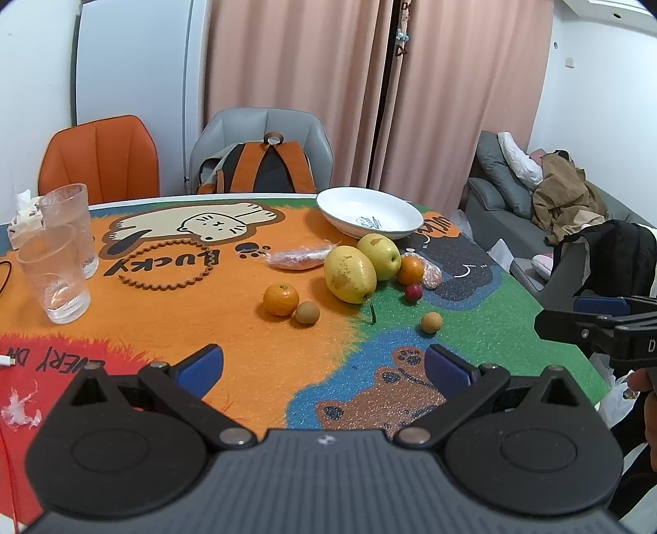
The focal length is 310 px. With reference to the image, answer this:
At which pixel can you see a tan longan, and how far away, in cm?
[430, 321], 34.1 cm

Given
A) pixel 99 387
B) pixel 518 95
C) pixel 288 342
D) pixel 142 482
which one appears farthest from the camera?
pixel 518 95

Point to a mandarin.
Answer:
(280, 299)

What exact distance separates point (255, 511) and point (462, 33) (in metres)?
2.204

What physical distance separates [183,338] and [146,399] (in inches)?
9.30

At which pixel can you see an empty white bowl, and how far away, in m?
(370,214), 0.604 m

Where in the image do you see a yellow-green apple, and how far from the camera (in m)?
(379, 251), 0.390 m

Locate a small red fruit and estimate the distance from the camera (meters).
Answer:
[414,292], 0.386 meters

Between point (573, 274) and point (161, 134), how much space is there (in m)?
1.600

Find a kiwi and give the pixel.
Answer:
[307,312]

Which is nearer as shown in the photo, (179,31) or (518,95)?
(179,31)

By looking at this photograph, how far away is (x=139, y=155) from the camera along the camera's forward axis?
0.886 metres

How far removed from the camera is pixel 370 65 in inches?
54.99

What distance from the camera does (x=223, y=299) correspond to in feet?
1.164

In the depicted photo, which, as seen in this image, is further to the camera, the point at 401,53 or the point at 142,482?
the point at 401,53

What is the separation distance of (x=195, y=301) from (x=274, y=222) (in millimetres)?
238

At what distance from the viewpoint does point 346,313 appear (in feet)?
1.196

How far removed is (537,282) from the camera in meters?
1.068

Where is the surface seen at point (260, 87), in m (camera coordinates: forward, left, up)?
(1.368, 0.339, 0.980)

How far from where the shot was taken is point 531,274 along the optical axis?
111.3cm

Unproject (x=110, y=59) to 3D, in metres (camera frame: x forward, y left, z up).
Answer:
(0.709, 0.802, 0.801)

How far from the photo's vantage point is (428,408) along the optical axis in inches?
10.34

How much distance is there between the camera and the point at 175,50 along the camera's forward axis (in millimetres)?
798
